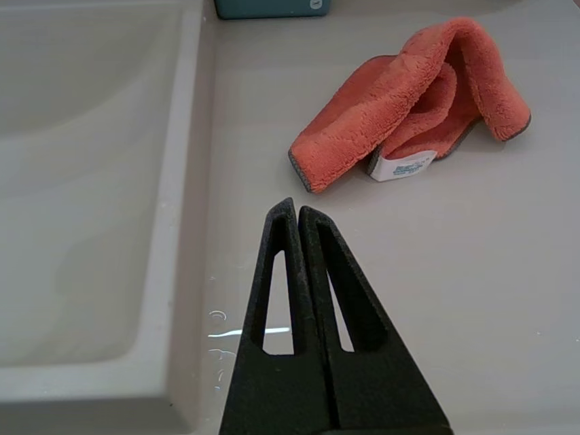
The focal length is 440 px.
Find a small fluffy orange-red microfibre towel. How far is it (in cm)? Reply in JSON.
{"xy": [405, 108], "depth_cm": 28.4}
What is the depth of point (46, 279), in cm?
31.8
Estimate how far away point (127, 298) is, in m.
0.300
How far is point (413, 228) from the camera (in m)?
0.306
